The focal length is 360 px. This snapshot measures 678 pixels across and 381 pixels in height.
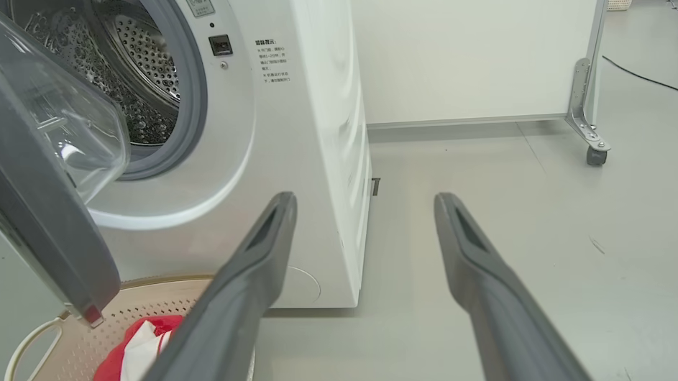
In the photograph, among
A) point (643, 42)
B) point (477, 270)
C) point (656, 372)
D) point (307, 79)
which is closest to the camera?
point (477, 270)

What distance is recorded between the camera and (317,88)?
0.381 metres

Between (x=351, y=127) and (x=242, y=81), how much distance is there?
277 millimetres

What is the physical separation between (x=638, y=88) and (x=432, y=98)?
831 mm

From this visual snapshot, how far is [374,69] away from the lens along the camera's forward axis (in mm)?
941

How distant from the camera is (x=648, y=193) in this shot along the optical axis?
74.3cm

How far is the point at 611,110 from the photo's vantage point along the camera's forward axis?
42.38 inches

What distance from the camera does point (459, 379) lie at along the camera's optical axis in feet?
1.636

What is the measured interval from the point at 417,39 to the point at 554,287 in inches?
25.03

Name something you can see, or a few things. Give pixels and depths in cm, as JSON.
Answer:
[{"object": "white washing machine", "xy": [293, 128], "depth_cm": 39.7}, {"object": "cream basket", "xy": [71, 350], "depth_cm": 51.3}, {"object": "white partition panel", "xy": [482, 12], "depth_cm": 81.2}]

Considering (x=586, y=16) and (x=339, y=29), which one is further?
(x=586, y=16)

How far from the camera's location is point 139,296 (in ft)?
1.822

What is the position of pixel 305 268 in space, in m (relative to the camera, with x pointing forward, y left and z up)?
(0.537, 0.049, -0.115)

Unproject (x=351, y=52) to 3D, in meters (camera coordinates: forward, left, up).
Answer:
(0.674, -0.025, 0.268)

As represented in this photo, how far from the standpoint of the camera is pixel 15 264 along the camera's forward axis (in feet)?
2.826

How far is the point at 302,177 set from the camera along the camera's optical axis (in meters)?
0.436

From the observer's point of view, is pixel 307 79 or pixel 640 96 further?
pixel 640 96

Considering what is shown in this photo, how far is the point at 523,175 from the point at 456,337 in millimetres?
499
